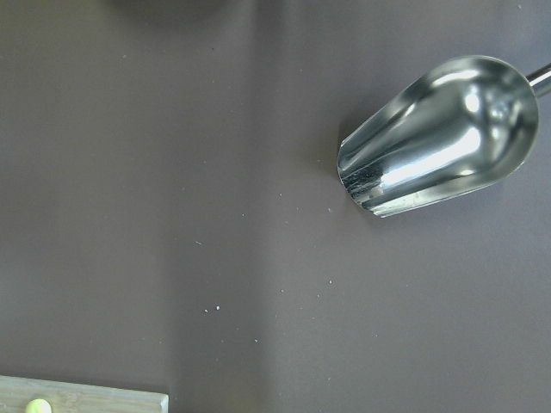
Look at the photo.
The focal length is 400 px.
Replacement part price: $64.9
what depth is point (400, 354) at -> 34.6 centimetres.
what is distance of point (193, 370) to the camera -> 36.1 centimetres.
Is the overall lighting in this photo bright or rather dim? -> Rather dim
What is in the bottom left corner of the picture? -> It is the corner of a pale, flat-edged object with a small round yellow-green thing on it.
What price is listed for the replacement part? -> The replacement part is listed at $64.9.
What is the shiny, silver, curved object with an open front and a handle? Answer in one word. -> Scoop
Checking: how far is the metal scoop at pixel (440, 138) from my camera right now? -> 30.5 centimetres.
